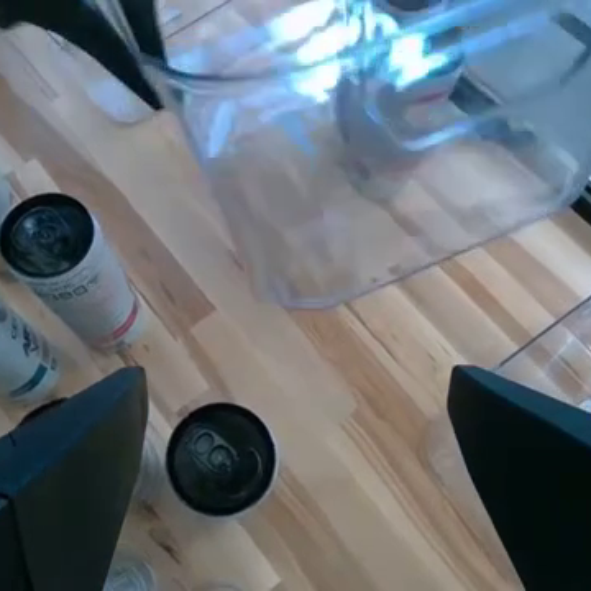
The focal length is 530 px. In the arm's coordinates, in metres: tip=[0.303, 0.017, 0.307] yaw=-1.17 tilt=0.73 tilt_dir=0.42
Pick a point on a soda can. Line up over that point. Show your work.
Soda can: pixel (59, 256)
Spot straight below the gripper: (277, 472)
Error right in the picture: about -0.125 m
Error up in the picture: about 0.107 m
Picture right, in the arm's axes = (cos(yaw), sin(yaw)) = (cos(-1.17), sin(-1.17)) = (0.390, -0.921)
Picture up, in the arm's axes = (-sin(yaw), cos(yaw)) = (0.921, 0.390)
Move = error right * picture right + error up * picture up = -0.125 * (0.390, -0.921) + 0.107 * (0.921, 0.390) = (0.050, 0.157) m
Target = tip + move = (0.303, 0.017) + (0.050, 0.157) = (0.353, 0.174) m
Distance to move = sqrt(0.050^2 + 0.157^2) = 0.165 m
Lined up to begin with (within 0.02 m)? 0.165 >= 0.02, so no
